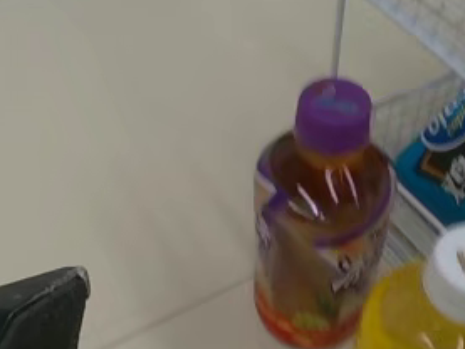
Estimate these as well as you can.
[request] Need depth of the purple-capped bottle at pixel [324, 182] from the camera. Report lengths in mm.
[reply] 274 mm.
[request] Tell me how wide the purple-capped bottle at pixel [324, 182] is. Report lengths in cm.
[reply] 5.8 cm.
